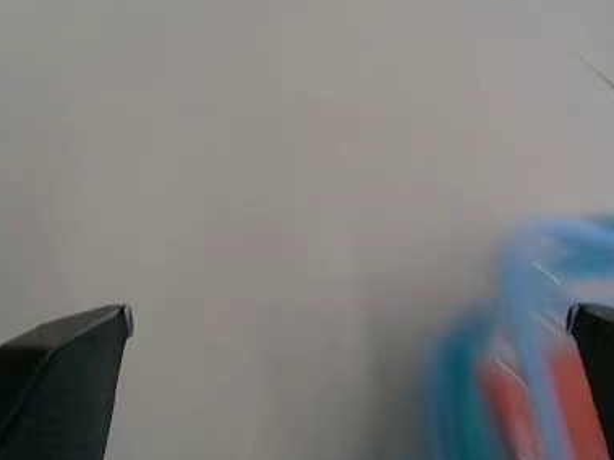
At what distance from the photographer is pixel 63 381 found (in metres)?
0.074

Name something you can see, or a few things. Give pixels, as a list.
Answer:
- pouch [519, 370]

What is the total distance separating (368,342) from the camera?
0.182 metres

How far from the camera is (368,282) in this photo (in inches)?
7.78

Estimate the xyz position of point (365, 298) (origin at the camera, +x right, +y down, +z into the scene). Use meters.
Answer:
(0.018, 0.021, 0.193)

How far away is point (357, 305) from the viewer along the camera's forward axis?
0.626 ft

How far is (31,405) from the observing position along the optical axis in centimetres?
6.5

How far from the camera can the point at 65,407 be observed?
0.073 m

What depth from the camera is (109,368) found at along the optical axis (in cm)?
9.3

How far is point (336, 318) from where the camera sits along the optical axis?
18.6 centimetres
